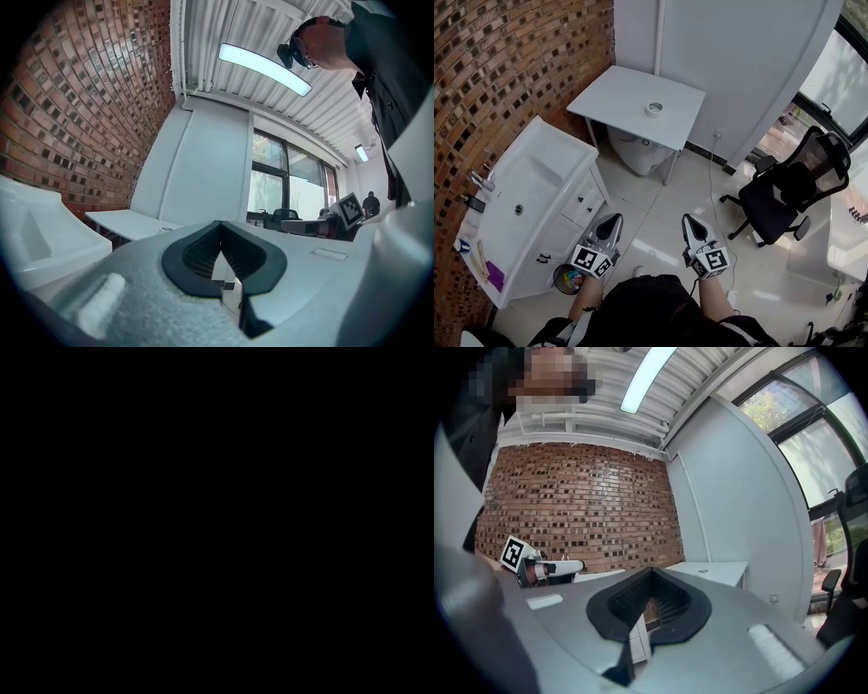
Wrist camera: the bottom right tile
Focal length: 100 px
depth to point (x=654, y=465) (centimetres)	161.5
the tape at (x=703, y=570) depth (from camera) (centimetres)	67.1
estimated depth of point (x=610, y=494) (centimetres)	111.6
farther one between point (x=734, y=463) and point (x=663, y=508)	point (x=663, y=508)
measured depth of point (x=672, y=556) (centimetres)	127.1
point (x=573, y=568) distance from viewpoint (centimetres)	16.9
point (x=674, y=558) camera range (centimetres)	127.5
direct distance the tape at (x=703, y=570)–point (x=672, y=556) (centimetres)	62.2
